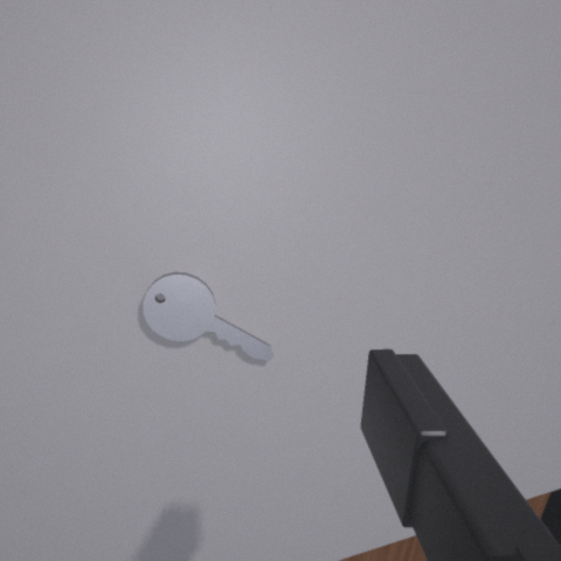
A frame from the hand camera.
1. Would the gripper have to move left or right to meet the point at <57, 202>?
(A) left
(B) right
A
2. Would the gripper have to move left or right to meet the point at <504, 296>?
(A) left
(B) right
B
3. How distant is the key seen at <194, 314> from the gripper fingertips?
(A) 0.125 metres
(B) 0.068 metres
B
